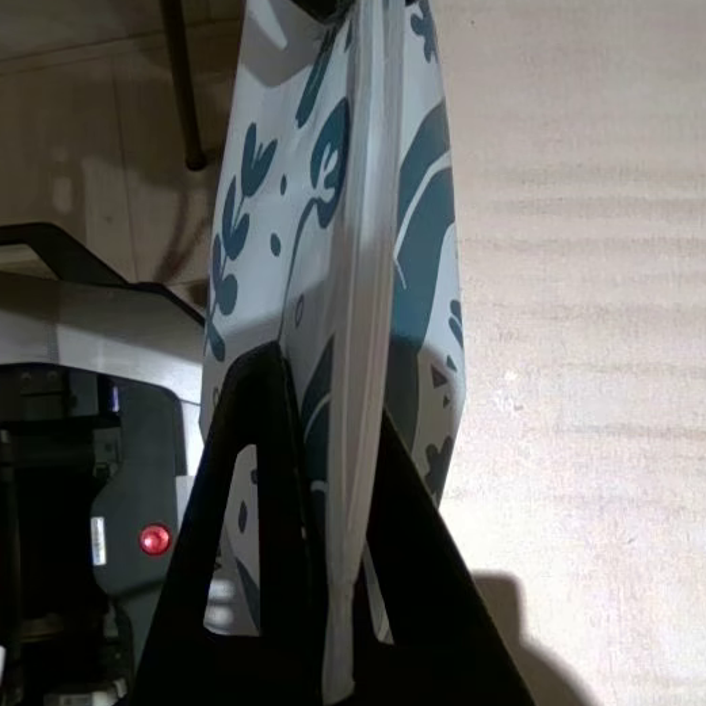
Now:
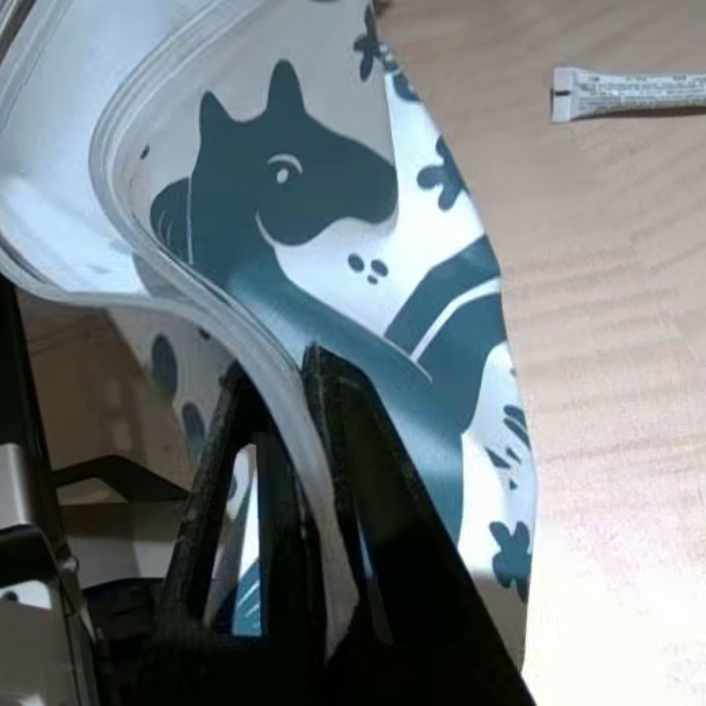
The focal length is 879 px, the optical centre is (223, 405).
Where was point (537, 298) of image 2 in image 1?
[620, 218]
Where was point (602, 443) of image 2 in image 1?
[650, 423]
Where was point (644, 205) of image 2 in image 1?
out of view
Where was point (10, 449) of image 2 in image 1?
out of view
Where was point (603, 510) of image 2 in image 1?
[630, 505]
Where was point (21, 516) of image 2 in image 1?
out of view
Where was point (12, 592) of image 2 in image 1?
out of view
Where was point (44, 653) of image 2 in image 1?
out of view
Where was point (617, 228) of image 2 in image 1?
out of view
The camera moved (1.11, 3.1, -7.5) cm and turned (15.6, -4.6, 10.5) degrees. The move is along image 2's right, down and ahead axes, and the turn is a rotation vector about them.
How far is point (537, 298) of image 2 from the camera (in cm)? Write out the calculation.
Match in image 1: (620, 218)
Lens distortion: small
With the camera's turn undone = (620, 218) rotated by (-15.6, 4.6, -10.5) degrees = (674, 381)
Parallax in x = 674 - 537 = 137 px
Pixels from centre = 674 - 223 = 451 px
Depth = (focal length * move right - pixels from centre * move ahead) / parallax = (879 * 1.11 - 451 * (-7.5)) / 137 = (975.69 - (-3382.5)) / 137 = 4358.19 / 137 = 31.8 cm
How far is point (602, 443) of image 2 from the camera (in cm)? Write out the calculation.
Match in image 1: (650, 423)
Lens distortion: small
With the camera's turn undone = (650, 423) rotated by (-15.6, 4.6, -10.5) degrees = (775, 582)
Parallax in x = 775 - 602 = 173 px
Pixels from centre = 775 - 223 = 552 px
Depth = (focal length * move right - pixels from centre * move ahead) / parallax = (879 * 1.11 - 552 * (-7.5)) / 173 = (975.69 - (-4140)) / 173 = 5115.69 / 173 = 29.6 cm
